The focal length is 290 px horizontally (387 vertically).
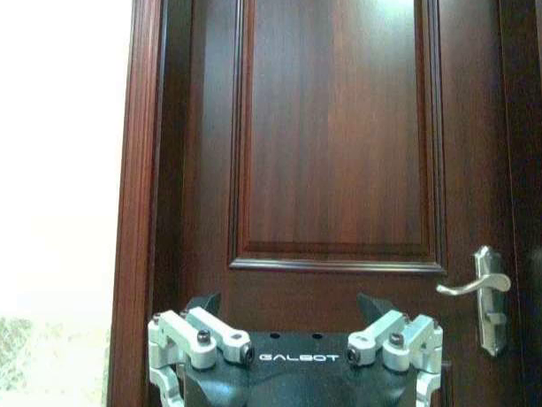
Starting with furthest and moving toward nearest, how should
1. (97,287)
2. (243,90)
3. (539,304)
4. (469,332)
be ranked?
(243,90), (97,287), (469,332), (539,304)

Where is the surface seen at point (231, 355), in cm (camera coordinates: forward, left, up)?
(12.6, 1.7, -5.0)

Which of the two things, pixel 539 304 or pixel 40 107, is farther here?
pixel 40 107

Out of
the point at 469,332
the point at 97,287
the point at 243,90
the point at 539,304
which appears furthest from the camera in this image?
the point at 243,90

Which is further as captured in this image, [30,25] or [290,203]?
[30,25]

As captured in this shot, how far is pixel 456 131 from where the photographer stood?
573 mm

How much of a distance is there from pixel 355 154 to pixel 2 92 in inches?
33.37

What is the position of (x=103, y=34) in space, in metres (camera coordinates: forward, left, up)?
(0.661, 0.385, 0.291)

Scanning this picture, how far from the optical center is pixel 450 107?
580 millimetres

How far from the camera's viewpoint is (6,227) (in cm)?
65.6

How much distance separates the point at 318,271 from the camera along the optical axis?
60.0 cm

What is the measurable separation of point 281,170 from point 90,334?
45.9 centimetres

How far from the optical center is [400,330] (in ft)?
0.454

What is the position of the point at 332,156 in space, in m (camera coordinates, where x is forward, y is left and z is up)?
(0.619, -0.133, 0.077)

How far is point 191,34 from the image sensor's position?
0.706 meters

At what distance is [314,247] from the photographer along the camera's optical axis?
607mm

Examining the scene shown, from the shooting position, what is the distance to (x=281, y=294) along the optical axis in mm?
610

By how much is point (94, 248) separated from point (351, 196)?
1.791 feet

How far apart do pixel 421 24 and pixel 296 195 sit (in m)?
0.384

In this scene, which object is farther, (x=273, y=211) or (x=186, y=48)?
(x=186, y=48)

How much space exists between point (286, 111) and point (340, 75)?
0.132m

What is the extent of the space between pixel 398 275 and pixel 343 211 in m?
0.144

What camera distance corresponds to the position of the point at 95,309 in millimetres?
585
